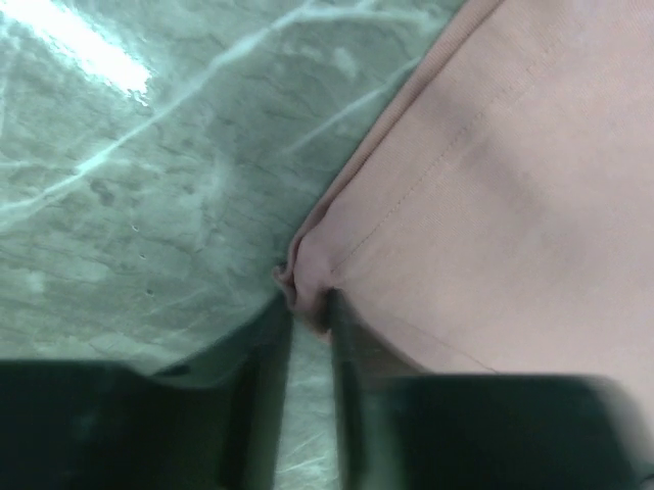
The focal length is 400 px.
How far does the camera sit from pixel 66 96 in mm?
101

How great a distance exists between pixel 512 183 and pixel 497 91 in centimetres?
3.5

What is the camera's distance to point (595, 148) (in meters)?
0.14

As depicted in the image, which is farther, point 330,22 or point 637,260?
point 637,260

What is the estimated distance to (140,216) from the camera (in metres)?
0.12

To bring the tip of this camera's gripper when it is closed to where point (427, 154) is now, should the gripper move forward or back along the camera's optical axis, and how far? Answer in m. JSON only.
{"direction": "back", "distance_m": 0.020}

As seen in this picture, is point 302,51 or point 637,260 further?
point 637,260

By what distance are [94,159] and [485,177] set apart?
12.4cm

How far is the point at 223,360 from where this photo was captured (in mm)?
80

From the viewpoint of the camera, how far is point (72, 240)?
122 millimetres

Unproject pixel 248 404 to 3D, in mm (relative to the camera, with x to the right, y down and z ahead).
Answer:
(-12, 25, 64)

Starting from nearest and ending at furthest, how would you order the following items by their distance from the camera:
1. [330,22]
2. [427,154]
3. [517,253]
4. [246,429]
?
[246,429] < [330,22] < [427,154] < [517,253]

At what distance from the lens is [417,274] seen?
15.8cm

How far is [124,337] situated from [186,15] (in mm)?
110

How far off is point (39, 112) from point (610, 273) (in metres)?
0.22

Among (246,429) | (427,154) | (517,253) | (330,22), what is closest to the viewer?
(246,429)

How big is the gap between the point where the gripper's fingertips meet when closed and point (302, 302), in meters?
0.004

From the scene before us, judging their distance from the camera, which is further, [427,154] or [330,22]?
[427,154]

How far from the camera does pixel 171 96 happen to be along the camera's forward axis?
106mm

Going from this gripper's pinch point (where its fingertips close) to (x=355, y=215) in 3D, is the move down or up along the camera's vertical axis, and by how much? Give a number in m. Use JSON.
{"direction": "up", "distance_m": 0.029}

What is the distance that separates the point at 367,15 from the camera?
105 mm

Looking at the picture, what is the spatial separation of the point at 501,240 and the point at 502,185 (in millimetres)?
25

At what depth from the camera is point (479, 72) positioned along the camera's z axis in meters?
0.12

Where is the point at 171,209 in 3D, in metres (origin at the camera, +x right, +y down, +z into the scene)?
(-0.048, -0.012, 0.123)

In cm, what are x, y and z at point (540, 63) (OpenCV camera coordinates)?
(6.5, -5.6, 12.1)

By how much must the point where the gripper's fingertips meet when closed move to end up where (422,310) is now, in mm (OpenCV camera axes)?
(47, 9, 21)

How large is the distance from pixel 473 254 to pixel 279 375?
0.309 feet
